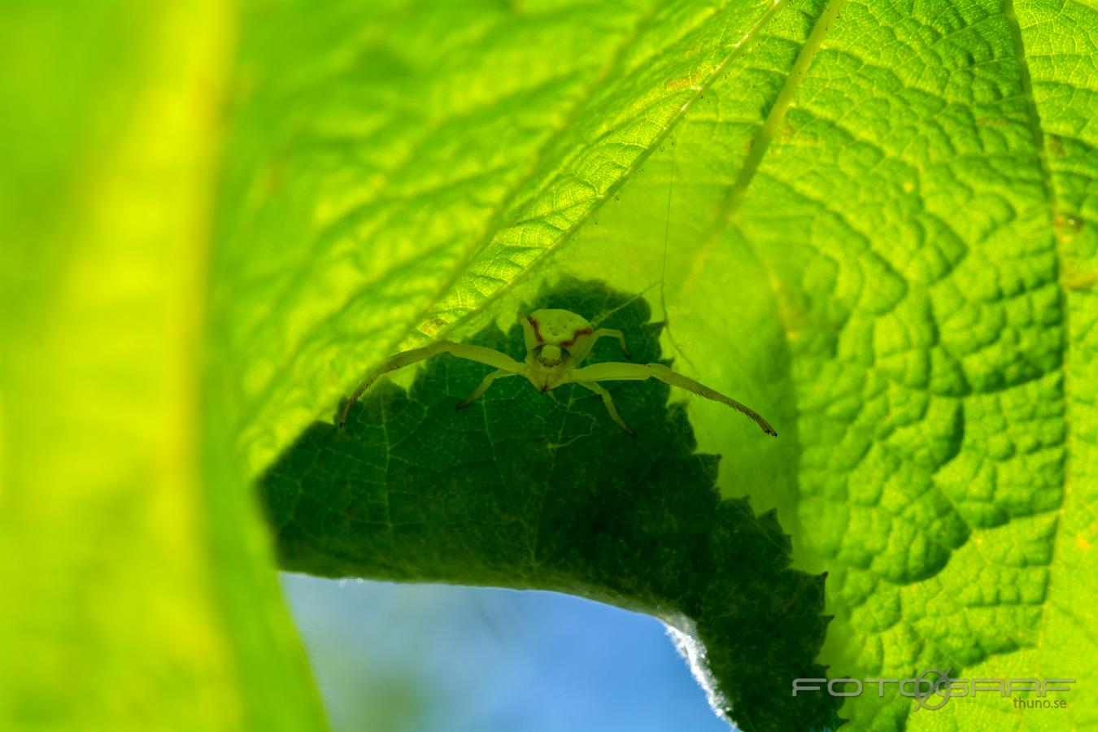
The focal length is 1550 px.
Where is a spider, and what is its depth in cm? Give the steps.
Position in the image: (554, 362)
Edge pixels: (372, 372), (774, 431)
Apparent size = sqrt((774 - 372)^2 + (431 - 372)^2) = 406 px
Physical size ≈ 2.3 cm
Depth = focal length * physical size / apparent size = 1550 * 2.3 / 406 = 8.8 cm
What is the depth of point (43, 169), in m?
0.045
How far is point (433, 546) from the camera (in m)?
0.084
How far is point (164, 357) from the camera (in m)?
0.046
